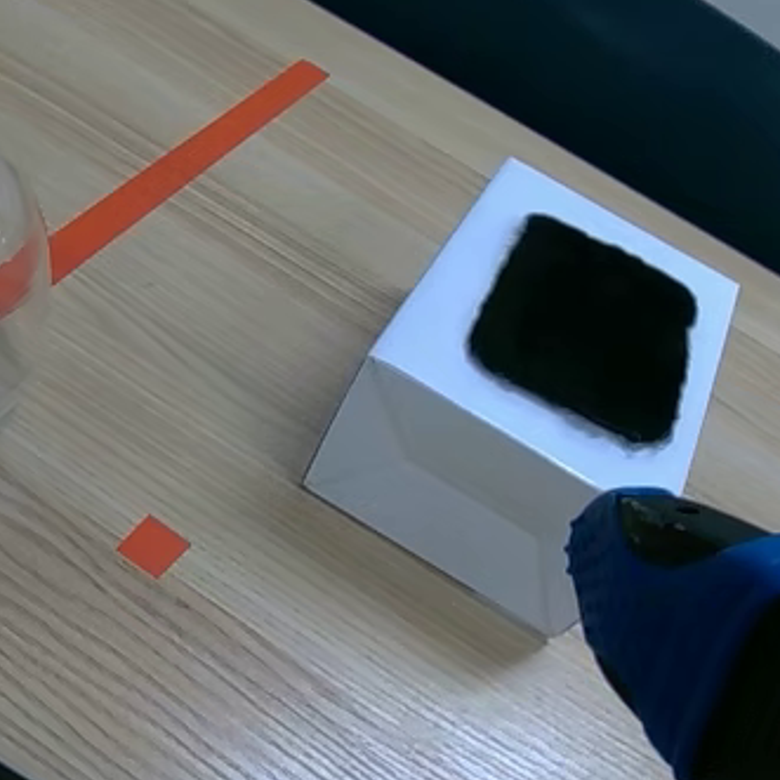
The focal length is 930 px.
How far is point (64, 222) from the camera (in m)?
0.407
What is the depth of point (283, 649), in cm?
32.1
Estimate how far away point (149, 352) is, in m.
0.379
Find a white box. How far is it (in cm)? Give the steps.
Location: (465, 470)
Edges: (398, 310), (683, 486)
Size in the image = sqrt((683 - 398)**2 + (486 - 310)**2) = 335 px
Actual size ~ 11.1 cm
Depth = focal length * actual size / size in the image = 930 * 11.1 / 335 = 30.8 cm
